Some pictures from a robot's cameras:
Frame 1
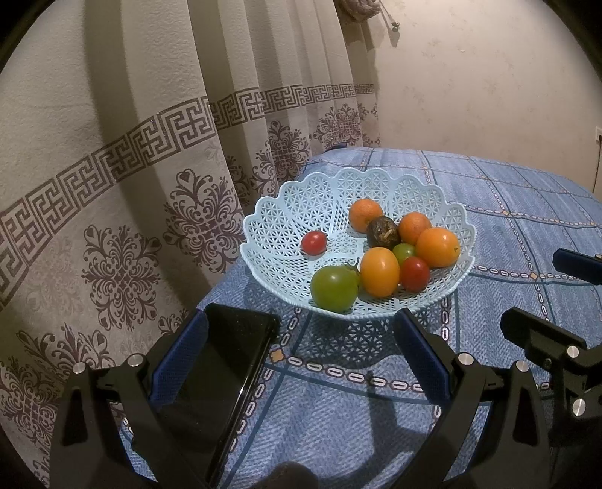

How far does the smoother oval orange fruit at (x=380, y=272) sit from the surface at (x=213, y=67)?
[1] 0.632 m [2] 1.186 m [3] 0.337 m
3
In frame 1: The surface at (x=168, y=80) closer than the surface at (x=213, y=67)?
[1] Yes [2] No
1
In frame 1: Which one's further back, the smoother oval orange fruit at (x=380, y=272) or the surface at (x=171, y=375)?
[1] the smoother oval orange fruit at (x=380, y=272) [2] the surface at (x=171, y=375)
1
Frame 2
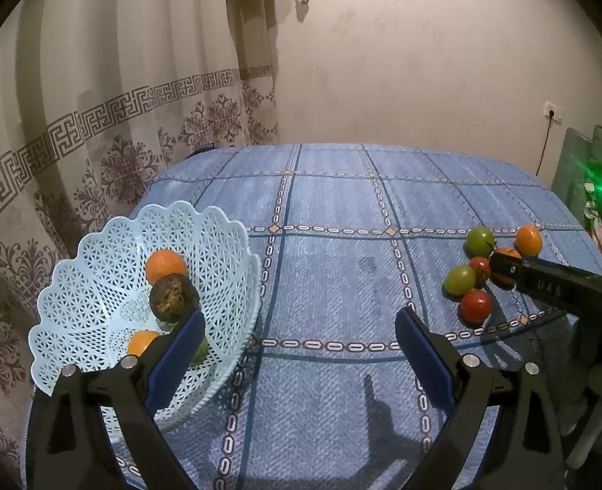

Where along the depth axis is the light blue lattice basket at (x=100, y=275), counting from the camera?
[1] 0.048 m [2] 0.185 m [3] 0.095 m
2
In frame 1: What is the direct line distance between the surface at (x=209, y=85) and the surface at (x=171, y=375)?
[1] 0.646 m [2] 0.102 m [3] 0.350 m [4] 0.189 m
3
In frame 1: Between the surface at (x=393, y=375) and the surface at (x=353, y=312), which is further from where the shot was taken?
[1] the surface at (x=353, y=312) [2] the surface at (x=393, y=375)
1
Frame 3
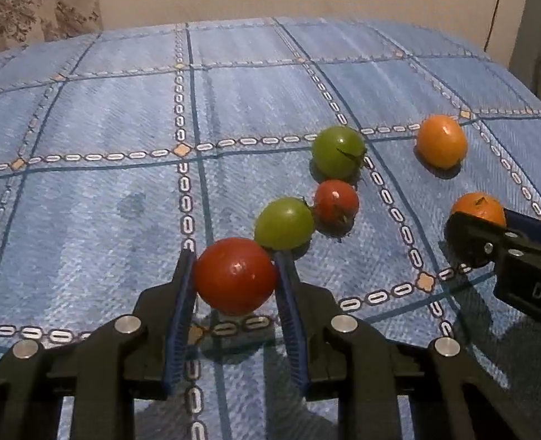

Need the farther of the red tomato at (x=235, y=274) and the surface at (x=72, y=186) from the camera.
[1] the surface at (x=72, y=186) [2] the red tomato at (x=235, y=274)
1
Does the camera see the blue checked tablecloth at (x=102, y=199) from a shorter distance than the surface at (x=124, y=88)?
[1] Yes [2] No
1
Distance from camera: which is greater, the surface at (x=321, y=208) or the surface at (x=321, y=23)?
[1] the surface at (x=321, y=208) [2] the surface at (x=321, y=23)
2
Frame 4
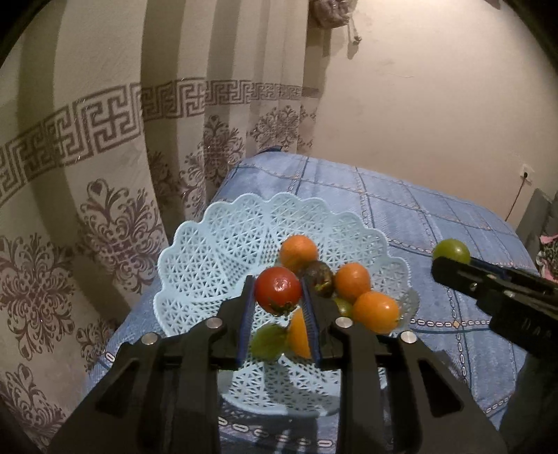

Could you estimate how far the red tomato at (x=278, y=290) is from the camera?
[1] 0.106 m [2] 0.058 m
1
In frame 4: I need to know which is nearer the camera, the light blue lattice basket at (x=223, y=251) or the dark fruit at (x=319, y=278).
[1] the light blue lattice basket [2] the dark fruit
2
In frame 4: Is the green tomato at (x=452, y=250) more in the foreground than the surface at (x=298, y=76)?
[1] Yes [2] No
1
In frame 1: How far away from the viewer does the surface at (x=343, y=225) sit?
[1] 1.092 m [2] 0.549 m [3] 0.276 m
3
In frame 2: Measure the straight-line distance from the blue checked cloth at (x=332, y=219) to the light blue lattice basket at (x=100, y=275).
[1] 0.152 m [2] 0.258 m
2
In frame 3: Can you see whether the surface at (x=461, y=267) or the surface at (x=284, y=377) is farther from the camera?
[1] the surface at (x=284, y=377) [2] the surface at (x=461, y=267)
2
